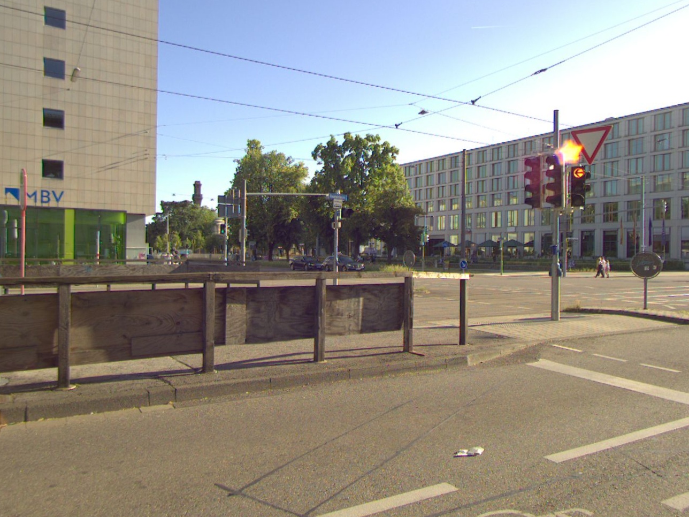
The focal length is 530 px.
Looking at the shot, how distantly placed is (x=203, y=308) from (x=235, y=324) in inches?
18.1

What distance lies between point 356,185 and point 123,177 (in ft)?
103

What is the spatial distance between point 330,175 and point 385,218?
12.1 metres

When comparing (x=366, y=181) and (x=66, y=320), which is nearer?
(x=66, y=320)

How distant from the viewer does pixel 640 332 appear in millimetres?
9892

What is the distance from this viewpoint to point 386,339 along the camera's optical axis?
807 cm

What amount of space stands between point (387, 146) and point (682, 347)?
61507 millimetres

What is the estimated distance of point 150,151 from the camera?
3813cm

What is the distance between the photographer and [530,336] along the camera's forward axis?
9.11m

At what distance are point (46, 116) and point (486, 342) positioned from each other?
135ft

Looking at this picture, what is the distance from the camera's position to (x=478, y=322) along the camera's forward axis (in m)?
10.5

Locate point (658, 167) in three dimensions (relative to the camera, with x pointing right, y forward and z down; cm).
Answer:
(4633, 8035, -1290)

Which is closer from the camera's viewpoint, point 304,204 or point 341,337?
point 341,337

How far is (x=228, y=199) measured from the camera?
34.6 meters

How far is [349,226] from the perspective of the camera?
207ft

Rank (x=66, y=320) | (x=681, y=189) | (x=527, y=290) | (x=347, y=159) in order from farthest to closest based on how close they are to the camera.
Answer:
1. (x=681, y=189)
2. (x=347, y=159)
3. (x=527, y=290)
4. (x=66, y=320)

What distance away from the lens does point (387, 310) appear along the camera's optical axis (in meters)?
7.09

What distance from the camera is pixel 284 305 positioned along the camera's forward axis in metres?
6.29

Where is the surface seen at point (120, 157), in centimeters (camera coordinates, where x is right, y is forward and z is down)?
(-1616, 3703, -699)

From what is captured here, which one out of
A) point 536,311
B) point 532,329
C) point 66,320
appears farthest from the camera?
point 536,311

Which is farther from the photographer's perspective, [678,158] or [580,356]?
[678,158]

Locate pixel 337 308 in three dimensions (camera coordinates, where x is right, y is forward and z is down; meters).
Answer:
(-0.10, 6.73, 0.61)

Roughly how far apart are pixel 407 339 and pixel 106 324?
4.19 m
